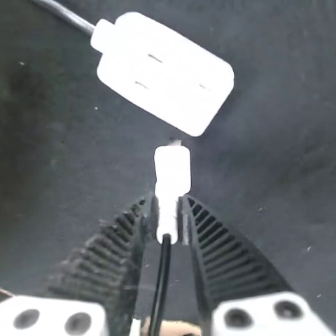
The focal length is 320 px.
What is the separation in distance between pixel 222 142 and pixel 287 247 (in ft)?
0.255

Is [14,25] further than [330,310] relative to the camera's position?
No

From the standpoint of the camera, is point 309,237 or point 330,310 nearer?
point 309,237

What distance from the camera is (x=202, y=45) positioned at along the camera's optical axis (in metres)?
0.132

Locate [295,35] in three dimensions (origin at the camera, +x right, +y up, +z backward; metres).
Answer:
(0.052, 0.054, -0.126)

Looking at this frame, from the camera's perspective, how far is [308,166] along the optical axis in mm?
155

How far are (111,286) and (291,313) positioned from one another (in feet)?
0.147

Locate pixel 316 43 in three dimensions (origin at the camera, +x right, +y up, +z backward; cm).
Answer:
(6.1, 5.1, -12.7)

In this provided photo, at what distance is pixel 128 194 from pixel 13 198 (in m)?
0.066

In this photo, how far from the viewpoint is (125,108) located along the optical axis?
0.494 feet

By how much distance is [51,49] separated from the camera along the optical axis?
0.141 meters

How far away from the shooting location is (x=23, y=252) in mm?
206

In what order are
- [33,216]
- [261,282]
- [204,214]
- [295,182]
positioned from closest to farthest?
1. [261,282]
2. [204,214]
3. [295,182]
4. [33,216]

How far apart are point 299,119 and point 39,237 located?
162 millimetres

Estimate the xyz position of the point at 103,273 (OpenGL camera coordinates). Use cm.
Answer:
(-1.8, -2.9, -8.8)

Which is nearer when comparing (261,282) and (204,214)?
(261,282)

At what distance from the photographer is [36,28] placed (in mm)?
137

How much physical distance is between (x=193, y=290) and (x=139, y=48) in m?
0.156

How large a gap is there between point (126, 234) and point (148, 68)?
0.062m

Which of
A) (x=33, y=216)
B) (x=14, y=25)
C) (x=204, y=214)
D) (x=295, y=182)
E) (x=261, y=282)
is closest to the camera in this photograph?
(x=261, y=282)

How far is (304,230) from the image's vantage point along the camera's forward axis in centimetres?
17.5

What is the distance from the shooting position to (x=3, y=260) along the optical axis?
0.211 m

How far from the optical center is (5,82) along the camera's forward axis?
0.494 feet
